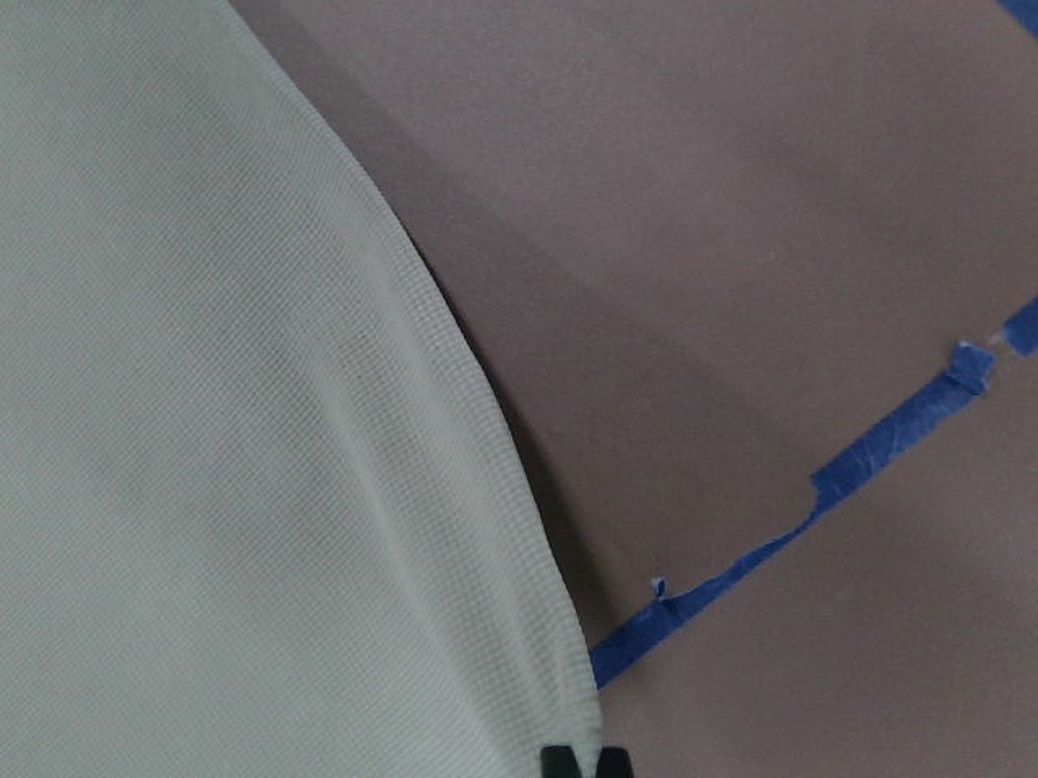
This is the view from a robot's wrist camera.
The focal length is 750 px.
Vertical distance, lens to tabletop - 21 cm.
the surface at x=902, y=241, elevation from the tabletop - 0 cm.
